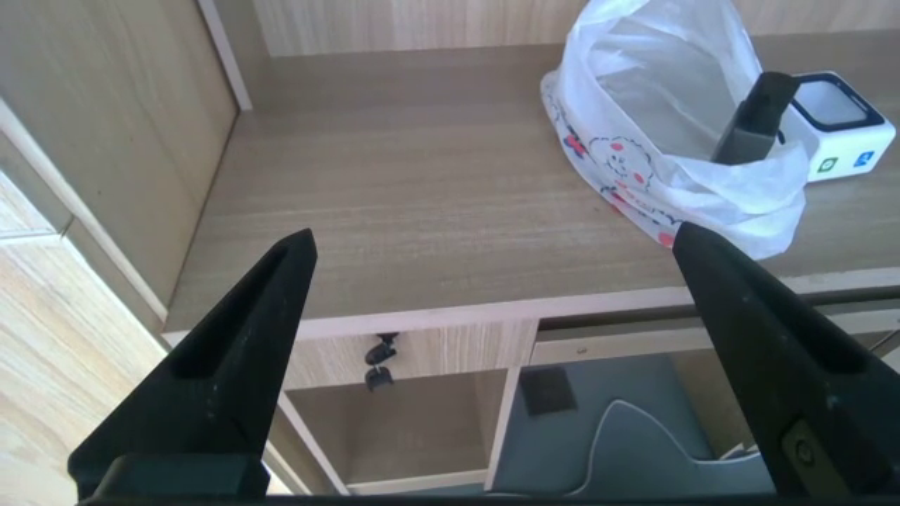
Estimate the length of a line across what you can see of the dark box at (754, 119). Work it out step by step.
Physical span ≈ 3.5 cm
Opposite edges: (738, 111), (779, 132)
Apparent span = √((779 − 738)² + (132 − 111)²) = 46 px
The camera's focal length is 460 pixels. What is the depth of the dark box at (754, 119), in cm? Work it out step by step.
Depth = focal length × physical span ÷ apparent span = 460 × 3.5 ÷ 46 = 35.0 cm
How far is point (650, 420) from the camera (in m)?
1.017
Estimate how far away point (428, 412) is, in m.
0.875
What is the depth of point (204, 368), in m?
0.087
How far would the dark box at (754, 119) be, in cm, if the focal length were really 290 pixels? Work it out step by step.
Depth = focal length × physical span ÷ apparent span = 290 × 3.5 ÷ 46 = 22.1 cm
